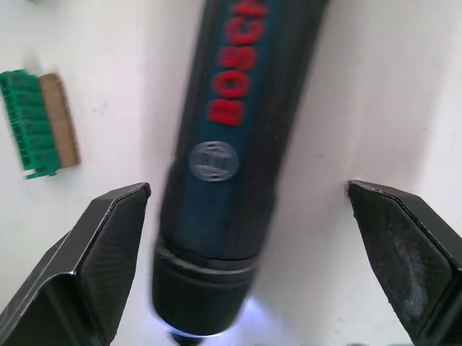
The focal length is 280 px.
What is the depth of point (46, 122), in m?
0.14
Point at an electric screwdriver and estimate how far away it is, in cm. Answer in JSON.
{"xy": [255, 43], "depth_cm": 7.4}
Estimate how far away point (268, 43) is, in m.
0.07
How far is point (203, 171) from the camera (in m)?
0.08
